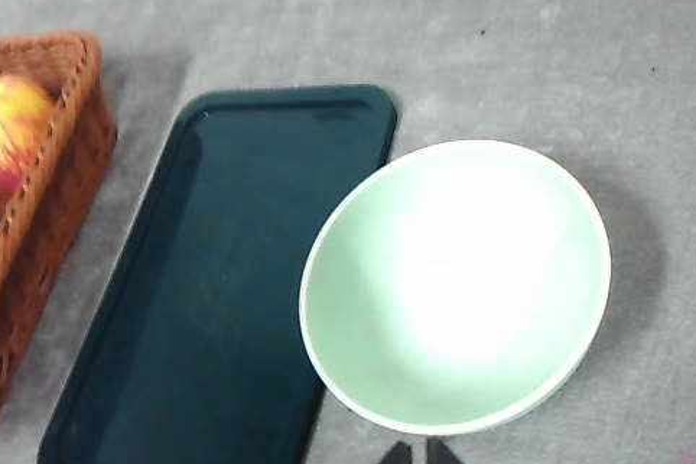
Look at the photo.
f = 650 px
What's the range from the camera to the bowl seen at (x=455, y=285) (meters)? 0.341 meters.
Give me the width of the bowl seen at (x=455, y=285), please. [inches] 5.3 inches.
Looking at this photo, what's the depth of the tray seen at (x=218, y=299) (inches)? 14.9 inches.
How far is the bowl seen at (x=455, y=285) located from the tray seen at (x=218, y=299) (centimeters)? 14.1 centimeters.
